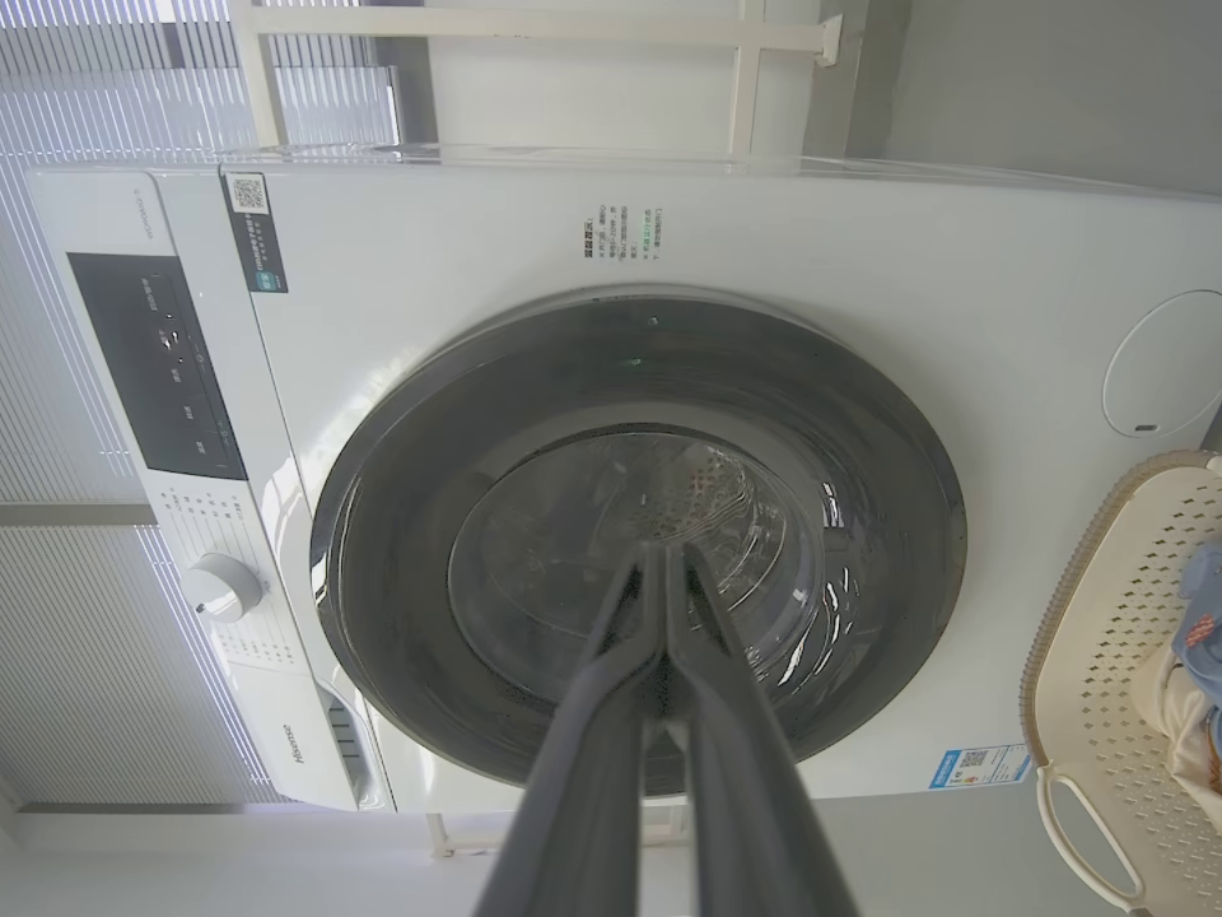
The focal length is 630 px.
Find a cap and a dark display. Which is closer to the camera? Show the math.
Cap: pixel (1174, 363), depth ≈ 42.6 cm
Dark display: pixel (158, 363), depth ≈ 38.5 cm
Compare the depths: 38.5 < 42.6
Answer: dark display
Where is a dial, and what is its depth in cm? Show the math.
Location: (222, 587)
Endpoints: (196, 563), (244, 611)
Span in the image = √((244 − 196)² + (611 − 563)²) = 68 px
Physical span ≈ 4.9 cm
Depth = focal length × physical span / span in the image = 630 × 4.9 / 68 = 45.4 cm
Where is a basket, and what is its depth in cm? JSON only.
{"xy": [1094, 664], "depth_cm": 47.8}
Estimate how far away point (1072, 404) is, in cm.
43.6
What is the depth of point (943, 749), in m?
0.610
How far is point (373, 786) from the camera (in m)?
0.576
